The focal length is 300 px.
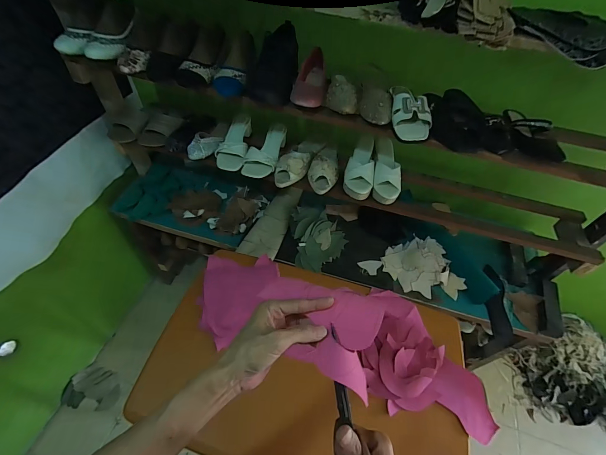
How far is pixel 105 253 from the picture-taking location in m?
1.186

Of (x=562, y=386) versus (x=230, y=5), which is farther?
(x=562, y=386)

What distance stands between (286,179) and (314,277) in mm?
323

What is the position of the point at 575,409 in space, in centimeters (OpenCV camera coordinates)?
(116.6, 78.1, 127.6)

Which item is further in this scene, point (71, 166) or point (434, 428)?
point (71, 166)

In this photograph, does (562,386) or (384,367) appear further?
(562,386)

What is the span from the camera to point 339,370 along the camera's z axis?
370mm

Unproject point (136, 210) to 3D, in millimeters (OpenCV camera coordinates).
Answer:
(-588, -60, 1064)

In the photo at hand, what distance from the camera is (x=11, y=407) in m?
1.028

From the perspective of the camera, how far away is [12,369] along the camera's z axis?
97.7 centimetres

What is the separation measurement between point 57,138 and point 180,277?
33.10 inches

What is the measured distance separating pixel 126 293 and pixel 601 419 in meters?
2.135

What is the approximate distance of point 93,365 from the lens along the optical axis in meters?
1.280

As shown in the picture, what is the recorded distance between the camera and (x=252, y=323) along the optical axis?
36.5 cm

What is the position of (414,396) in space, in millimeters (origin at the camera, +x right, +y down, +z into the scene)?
(254, 387, 680)

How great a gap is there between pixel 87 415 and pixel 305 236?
3.955 feet

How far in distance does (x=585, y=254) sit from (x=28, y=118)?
1526mm

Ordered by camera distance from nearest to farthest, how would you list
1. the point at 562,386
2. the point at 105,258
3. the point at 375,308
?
the point at 375,308
the point at 105,258
the point at 562,386

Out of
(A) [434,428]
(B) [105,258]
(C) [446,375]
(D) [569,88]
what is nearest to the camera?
(A) [434,428]

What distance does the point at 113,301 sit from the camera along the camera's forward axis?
131.4cm

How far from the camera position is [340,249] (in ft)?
3.390

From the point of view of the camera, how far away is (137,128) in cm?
93.4

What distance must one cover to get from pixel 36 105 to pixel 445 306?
1297mm
